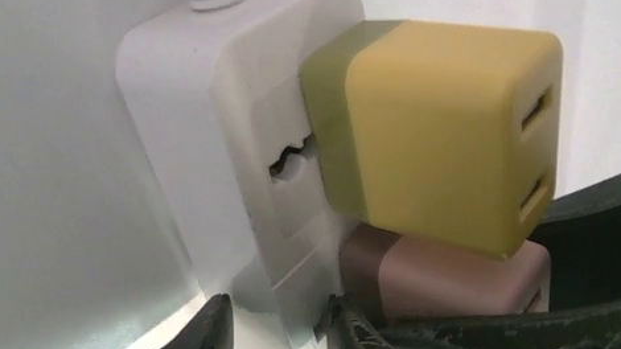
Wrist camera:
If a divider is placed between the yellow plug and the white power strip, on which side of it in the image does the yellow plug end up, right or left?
right
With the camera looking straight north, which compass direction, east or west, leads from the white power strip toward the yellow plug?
east
